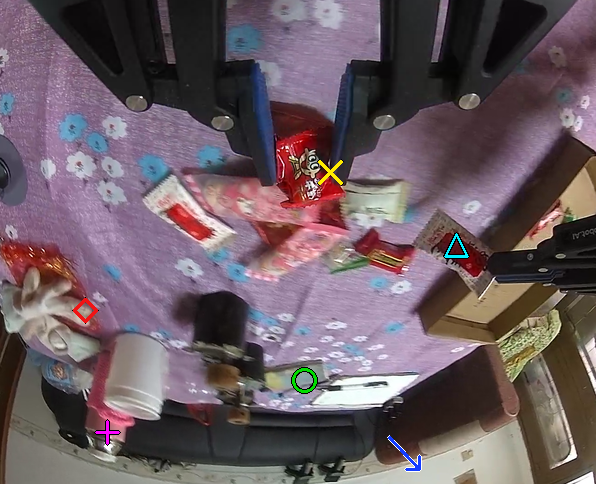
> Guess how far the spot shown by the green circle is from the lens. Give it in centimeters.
46.1 cm.
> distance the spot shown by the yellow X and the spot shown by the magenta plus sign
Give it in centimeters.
46.9 cm.
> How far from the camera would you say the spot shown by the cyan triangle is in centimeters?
20.2 cm.
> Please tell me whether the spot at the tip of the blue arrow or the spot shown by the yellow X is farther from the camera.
The spot at the tip of the blue arrow.
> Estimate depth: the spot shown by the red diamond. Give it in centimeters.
27.2 cm.
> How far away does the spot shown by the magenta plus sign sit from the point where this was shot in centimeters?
28.4 cm.
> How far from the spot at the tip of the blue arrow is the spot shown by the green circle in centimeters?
197.6 cm.
